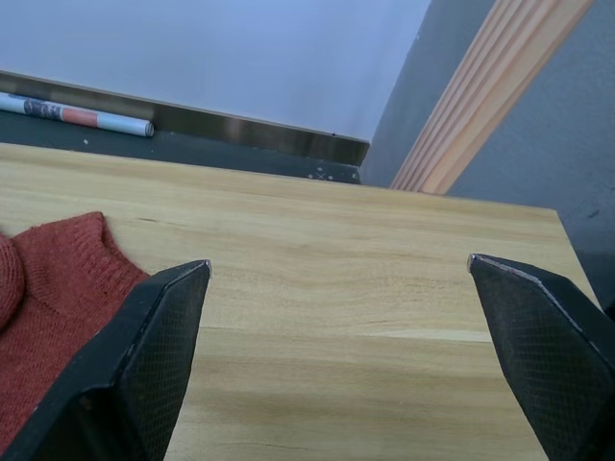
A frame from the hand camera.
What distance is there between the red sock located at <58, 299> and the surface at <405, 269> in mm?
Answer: about 181 mm
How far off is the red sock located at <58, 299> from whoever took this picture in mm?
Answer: about 174 mm
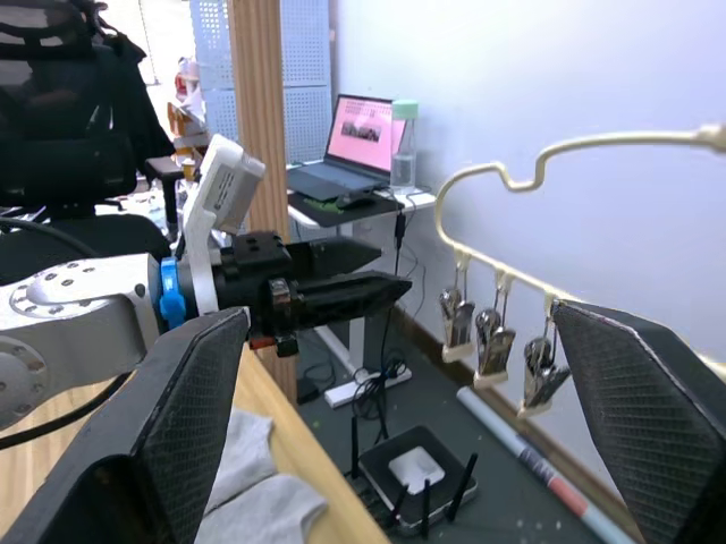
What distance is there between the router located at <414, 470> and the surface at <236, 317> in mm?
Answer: about 1066 mm
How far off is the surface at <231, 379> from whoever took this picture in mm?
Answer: about 97 mm
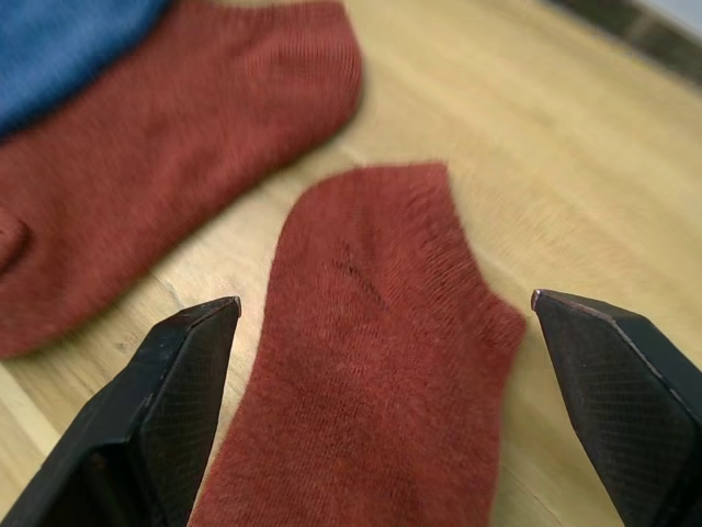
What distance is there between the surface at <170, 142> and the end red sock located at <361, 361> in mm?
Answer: about 118 mm
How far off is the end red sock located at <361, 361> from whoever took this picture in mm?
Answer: about 125 mm
